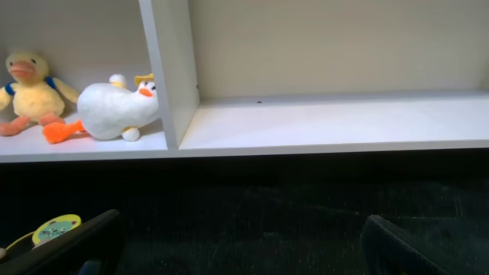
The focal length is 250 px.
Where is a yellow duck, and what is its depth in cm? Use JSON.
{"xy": [38, 101], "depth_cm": 38.3}
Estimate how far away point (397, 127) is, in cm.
33.6
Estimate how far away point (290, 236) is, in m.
0.296
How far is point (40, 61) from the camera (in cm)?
39.1
